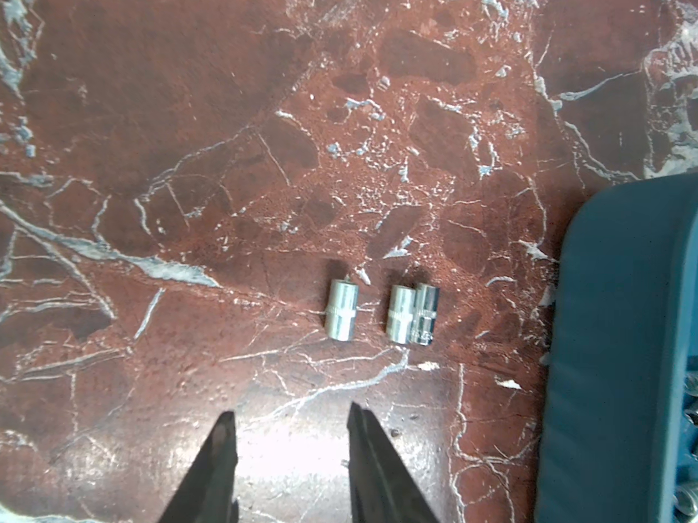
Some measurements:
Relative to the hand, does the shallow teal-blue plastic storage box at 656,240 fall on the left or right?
right
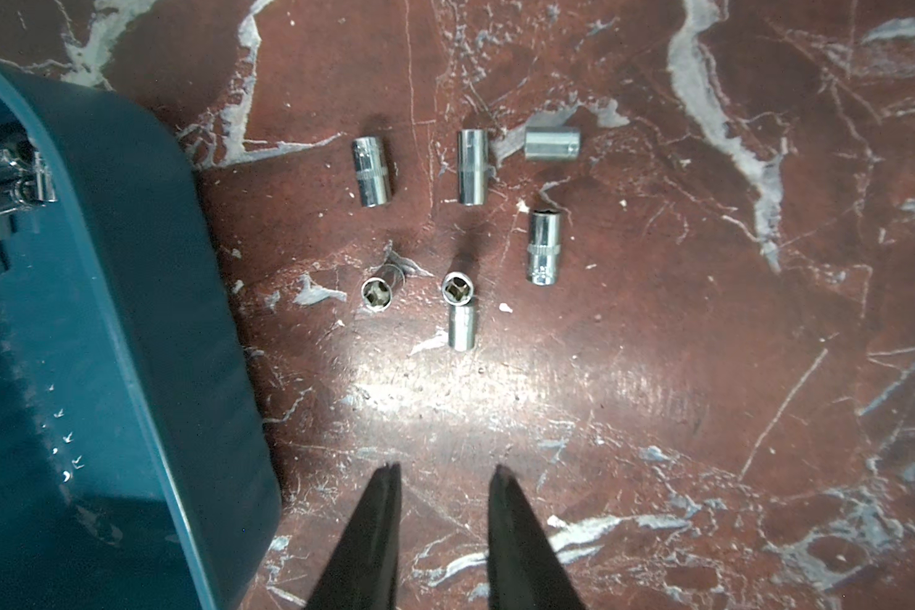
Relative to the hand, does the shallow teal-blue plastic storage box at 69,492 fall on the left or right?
left
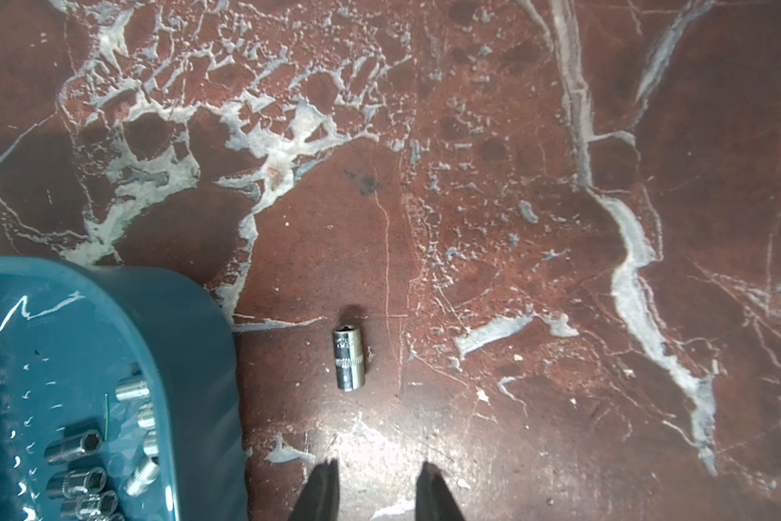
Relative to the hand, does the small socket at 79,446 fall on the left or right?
left
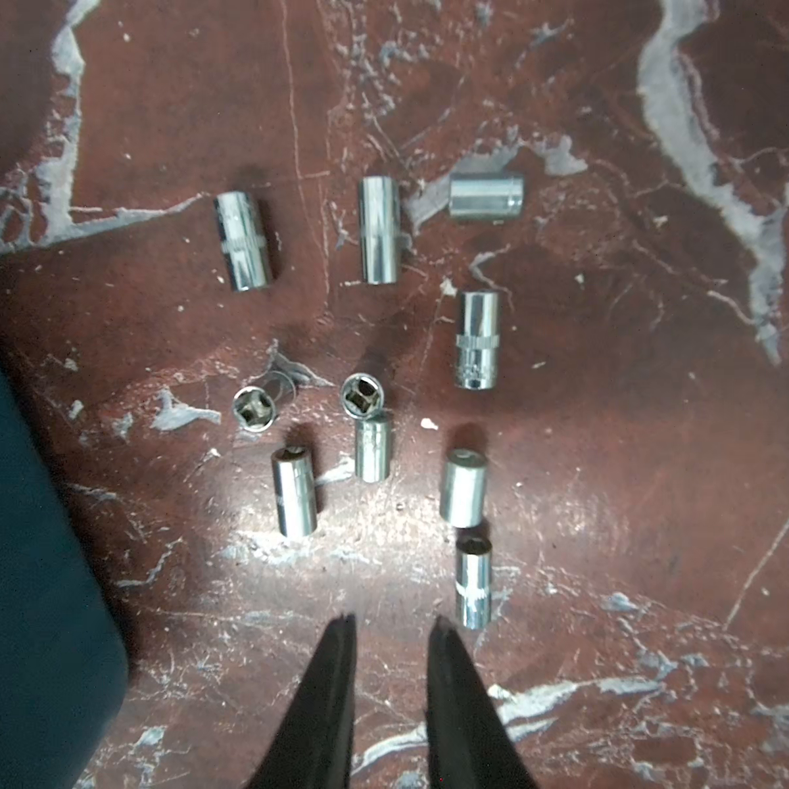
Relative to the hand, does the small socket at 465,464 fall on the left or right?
right
